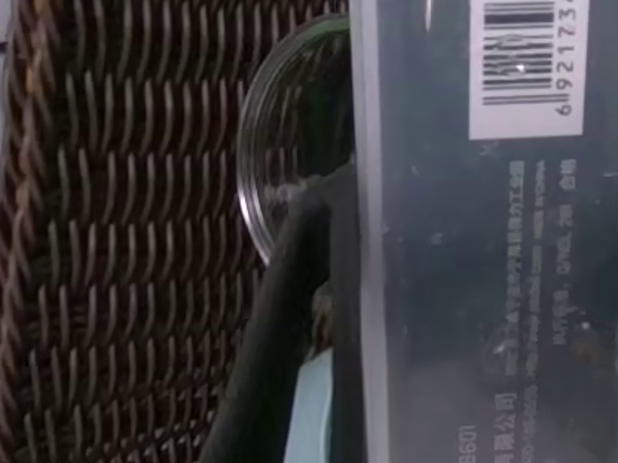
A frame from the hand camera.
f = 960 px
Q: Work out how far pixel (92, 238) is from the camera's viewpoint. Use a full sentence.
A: The photo places pixel (92, 238) at a depth of 10.8 inches.
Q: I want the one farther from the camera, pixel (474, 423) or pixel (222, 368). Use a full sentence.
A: Of the two, pixel (474, 423) and pixel (222, 368), the farther is pixel (222, 368).
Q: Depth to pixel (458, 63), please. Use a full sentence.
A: The range from the camera to pixel (458, 63) is 4.9 inches.
